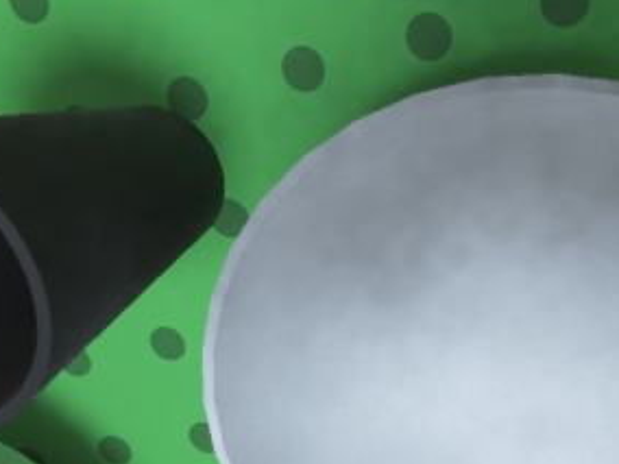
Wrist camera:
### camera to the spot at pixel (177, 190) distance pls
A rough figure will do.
about 22 cm

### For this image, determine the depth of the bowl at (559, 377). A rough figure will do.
about 23 cm

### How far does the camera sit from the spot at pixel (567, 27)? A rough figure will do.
about 20 cm

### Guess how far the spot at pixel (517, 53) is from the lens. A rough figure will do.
about 21 cm

